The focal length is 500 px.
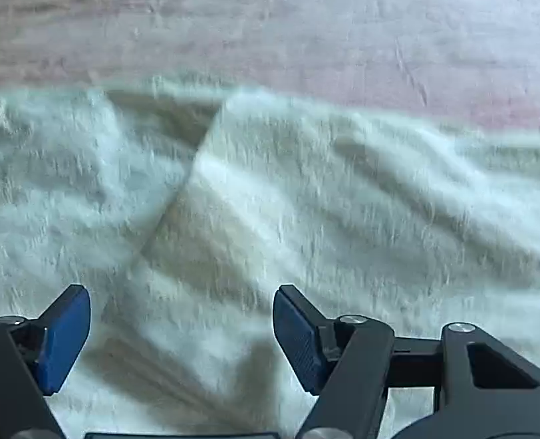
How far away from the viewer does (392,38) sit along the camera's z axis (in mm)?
336

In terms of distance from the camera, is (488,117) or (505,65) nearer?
(488,117)

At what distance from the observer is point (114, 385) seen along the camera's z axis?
134mm

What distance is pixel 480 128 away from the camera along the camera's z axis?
24.1 centimetres

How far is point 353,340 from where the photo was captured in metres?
0.091

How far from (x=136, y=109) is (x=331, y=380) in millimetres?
202

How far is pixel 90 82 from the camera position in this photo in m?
0.315

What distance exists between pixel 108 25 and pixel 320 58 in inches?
8.11

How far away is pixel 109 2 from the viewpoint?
455 mm

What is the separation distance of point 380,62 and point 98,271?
0.224 m

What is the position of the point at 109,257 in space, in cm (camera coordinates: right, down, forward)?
(-6.0, 1.5, 17.9)

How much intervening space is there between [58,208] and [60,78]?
0.163 metres

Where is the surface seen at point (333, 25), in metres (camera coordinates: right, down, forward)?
(0.053, -0.148, 0.364)

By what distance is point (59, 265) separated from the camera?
179mm

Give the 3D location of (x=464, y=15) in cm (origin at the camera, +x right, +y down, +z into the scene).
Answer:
(16.6, -16.1, 36.4)

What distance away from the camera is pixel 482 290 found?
0.525 feet

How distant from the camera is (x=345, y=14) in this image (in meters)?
0.379

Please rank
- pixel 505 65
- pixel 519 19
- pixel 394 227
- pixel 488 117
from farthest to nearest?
1. pixel 519 19
2. pixel 505 65
3. pixel 488 117
4. pixel 394 227

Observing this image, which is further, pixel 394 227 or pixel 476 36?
pixel 476 36

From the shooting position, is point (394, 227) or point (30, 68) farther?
point (30, 68)

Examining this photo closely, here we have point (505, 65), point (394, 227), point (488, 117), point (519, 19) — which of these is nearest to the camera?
point (394, 227)

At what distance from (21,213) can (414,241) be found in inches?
6.53

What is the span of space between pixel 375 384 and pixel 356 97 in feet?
0.737
